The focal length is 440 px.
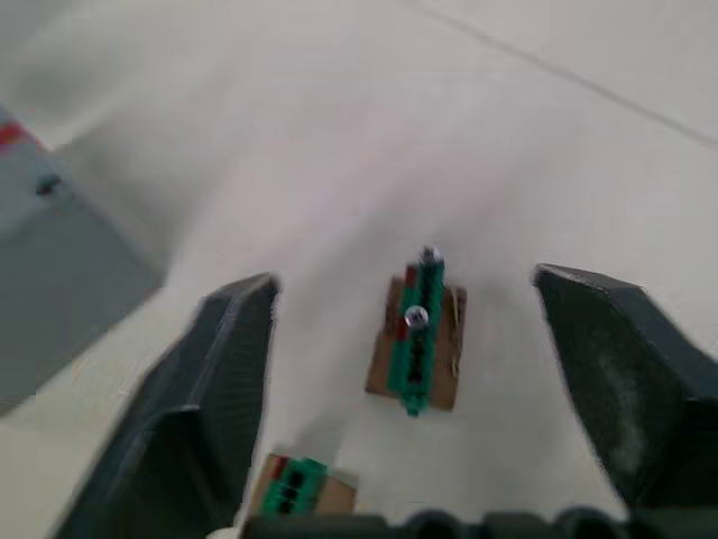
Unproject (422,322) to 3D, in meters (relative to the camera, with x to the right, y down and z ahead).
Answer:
(0.018, 0.017, 0.129)

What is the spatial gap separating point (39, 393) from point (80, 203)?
0.245ft

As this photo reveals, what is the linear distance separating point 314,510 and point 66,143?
0.197 meters

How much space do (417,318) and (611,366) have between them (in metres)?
0.064

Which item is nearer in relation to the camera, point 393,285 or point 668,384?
point 668,384

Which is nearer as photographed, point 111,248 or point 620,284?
point 620,284

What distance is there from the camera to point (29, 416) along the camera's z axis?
146 millimetres

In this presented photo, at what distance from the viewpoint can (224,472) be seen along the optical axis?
6.4 cm

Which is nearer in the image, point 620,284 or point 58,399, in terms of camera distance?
point 620,284

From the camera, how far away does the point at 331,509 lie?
115mm

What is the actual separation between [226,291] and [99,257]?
3.07 inches

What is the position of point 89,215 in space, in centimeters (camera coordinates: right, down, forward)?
(-7.9, -1.5, 12.6)

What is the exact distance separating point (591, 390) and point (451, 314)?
0.201 feet

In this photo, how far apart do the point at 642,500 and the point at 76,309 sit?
15.7 cm

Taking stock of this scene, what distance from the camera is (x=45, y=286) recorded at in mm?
129

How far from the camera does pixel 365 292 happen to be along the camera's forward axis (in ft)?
0.497

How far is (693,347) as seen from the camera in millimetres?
63

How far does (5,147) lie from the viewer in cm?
12.6

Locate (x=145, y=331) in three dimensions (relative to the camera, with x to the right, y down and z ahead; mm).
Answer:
(-77, 24, 157)

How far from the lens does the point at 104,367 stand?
15.2 cm

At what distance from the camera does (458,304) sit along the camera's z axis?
138 mm
